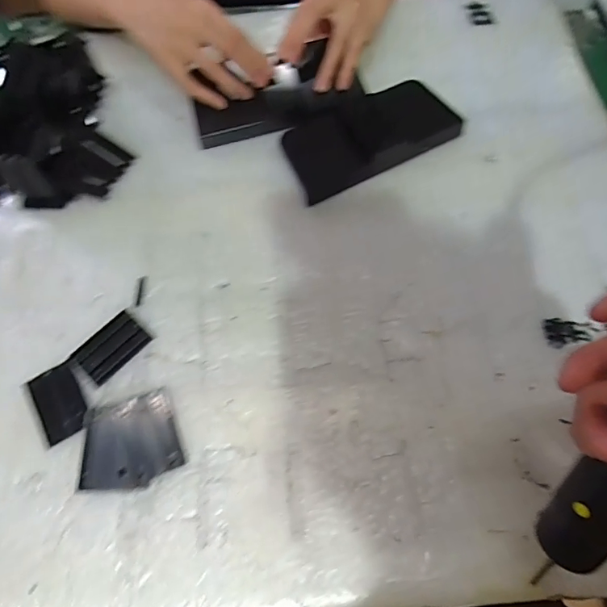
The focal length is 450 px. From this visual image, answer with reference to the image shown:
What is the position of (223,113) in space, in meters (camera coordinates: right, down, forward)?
(-0.074, -0.175, 0.416)

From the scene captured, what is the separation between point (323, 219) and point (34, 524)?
1.006 ft

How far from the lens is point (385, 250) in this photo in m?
0.378

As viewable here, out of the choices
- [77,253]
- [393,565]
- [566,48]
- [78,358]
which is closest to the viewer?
[393,565]

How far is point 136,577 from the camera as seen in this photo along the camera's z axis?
286mm

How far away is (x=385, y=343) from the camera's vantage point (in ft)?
1.141

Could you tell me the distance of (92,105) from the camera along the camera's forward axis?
45.2cm

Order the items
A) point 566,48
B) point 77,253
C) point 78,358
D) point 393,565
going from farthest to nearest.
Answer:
point 566,48 → point 77,253 → point 78,358 → point 393,565

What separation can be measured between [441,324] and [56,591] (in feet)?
1.037

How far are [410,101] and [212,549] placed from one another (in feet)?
1.325

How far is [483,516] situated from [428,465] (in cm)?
4.5

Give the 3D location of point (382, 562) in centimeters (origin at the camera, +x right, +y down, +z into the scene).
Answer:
(5.0, 16.4, 28.7)

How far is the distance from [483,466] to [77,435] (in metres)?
0.283

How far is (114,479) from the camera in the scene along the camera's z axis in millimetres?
304

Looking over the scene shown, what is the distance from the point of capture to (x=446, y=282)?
36.7 cm

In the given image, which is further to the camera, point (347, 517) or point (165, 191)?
point (165, 191)

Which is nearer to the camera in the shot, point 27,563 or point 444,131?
point 27,563

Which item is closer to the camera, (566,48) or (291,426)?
(291,426)

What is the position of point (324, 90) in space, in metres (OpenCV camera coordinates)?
(0.020, -0.198, 0.422)

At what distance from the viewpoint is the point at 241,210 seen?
1.311 feet

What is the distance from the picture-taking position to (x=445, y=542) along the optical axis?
11.44 inches

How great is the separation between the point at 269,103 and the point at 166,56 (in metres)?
0.098

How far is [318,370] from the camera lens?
1.110 feet
